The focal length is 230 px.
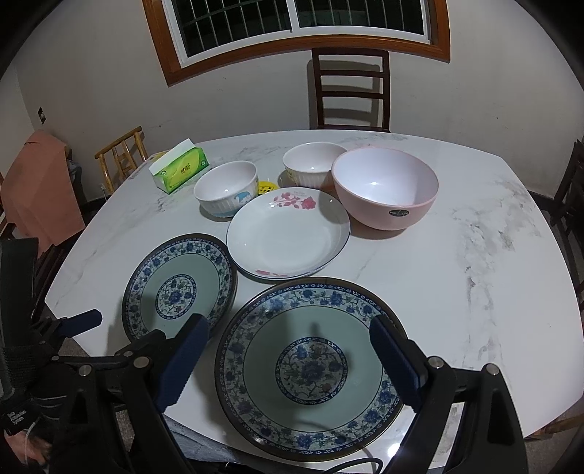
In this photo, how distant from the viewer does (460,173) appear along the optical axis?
37.6 centimetres

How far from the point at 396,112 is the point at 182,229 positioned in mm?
1145

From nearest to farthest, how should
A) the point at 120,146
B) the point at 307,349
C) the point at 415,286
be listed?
1. the point at 307,349
2. the point at 415,286
3. the point at 120,146

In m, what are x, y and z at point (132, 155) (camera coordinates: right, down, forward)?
(-1.140, -0.709, 1.235)

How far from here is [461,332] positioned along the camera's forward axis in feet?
0.639

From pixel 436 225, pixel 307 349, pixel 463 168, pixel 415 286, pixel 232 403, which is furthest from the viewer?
pixel 463 168

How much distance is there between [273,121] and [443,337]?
48.51 inches

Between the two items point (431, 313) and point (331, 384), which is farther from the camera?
point (431, 313)

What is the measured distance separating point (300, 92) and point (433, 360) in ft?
4.003

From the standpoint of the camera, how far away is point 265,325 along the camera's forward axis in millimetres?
241

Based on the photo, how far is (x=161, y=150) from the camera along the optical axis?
1284 millimetres

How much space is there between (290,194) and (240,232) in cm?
10.4

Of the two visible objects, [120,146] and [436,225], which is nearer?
[436,225]

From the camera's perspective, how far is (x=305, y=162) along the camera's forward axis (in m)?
0.399

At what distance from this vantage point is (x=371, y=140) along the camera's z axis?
0.498 m

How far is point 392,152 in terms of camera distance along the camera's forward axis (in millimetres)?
302

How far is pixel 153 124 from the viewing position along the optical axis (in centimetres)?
112.9

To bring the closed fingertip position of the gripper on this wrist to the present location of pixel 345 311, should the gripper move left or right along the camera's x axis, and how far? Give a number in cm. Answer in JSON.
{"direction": "right", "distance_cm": 6.2}

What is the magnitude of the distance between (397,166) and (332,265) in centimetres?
19.5

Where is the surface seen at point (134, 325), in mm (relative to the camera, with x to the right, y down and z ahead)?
(-221, 105, 255)

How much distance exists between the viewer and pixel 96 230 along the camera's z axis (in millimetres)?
479

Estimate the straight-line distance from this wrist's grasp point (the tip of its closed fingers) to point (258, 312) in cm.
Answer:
12.5

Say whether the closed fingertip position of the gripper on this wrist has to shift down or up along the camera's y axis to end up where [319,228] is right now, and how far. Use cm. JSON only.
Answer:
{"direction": "up", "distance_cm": 7.1}

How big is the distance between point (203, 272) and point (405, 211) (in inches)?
10.91

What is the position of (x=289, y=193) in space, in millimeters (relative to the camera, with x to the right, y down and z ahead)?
(2, -96, 359)

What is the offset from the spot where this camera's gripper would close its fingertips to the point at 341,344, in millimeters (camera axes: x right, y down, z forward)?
(54, 60, 88)

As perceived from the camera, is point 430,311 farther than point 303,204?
No
